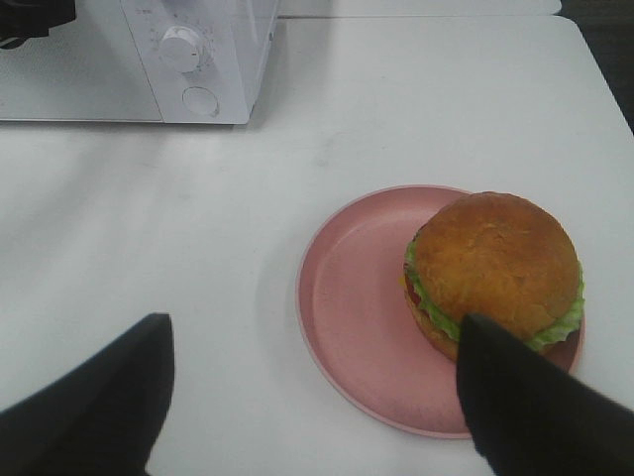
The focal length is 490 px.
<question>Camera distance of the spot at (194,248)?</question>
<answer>about 44.6 centimetres</answer>
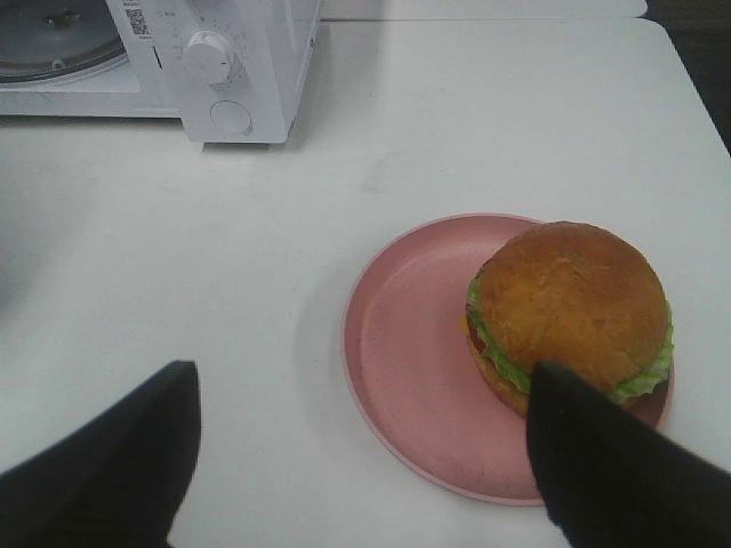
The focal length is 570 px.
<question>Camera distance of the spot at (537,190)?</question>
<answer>about 50.2 centimetres</answer>
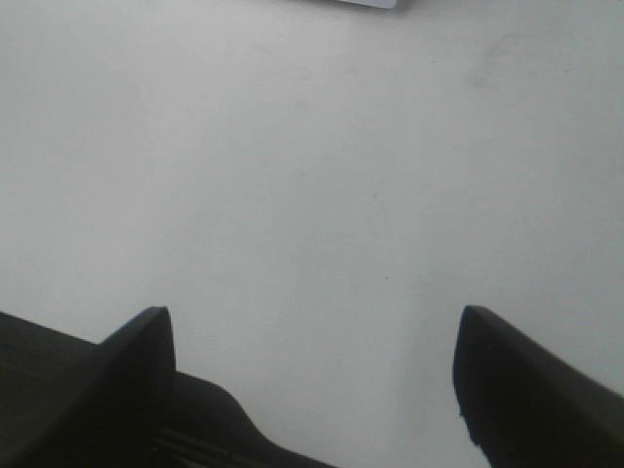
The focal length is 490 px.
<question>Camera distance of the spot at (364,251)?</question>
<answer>about 37.2 centimetres</answer>
